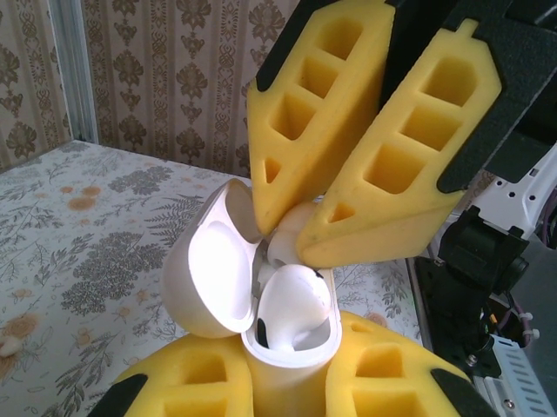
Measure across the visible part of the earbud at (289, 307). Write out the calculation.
Physical span ≈ 1.4 cm
Endpoints: (261, 298), (324, 320)
Span in the image = √((324 − 261)² + (320 − 298)²) = 67 px
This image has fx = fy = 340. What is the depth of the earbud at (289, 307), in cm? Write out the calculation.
Depth = focal length × physical span / span in the image = 340 × 1.4 / 67 = 7.1 cm
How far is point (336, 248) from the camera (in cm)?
8.3
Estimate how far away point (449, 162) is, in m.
0.07
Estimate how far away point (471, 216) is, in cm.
38.7
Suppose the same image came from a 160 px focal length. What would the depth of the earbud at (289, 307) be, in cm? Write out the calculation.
Depth = focal length × physical span / span in the image = 160 × 1.4 / 67 = 3.3 cm
